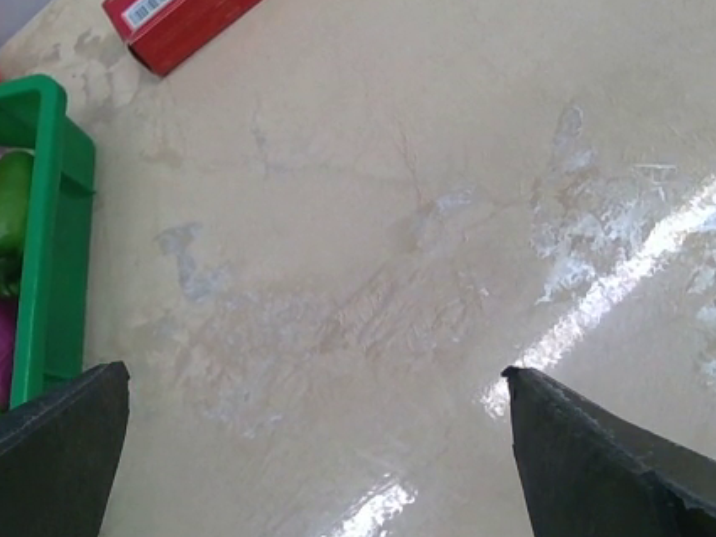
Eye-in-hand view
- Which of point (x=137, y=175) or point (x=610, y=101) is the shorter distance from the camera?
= point (x=610, y=101)
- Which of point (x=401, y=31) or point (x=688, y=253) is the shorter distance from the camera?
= point (x=688, y=253)
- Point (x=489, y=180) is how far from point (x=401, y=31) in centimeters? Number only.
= 12.1
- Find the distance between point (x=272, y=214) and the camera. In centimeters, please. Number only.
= 40.5
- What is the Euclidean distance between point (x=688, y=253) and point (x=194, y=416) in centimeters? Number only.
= 28.3
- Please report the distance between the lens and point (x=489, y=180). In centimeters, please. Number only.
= 37.6
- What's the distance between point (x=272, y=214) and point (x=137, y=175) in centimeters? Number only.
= 10.5
